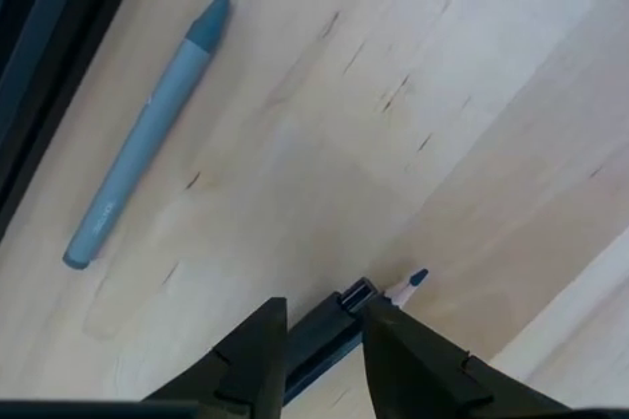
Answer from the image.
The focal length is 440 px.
Q1. Relative to my gripper, is the grey-blue crayon seen at x=145, y=134 on the left or the right?
1. left
2. right
A1. 1

Q2. I'd like to know the vertical offset, gripper frame, from my fingers' line to the grey-blue crayon seen at x=145, y=134.
1. down: 4.3 centimeters
2. up: 4.3 centimeters
A2. 2

Q3. If the end effector travels 4 centimeters straight along where it's pointed, does it stop short of the grey-blue crayon seen at x=145, y=134?
1. No
2. Yes
A3. 1

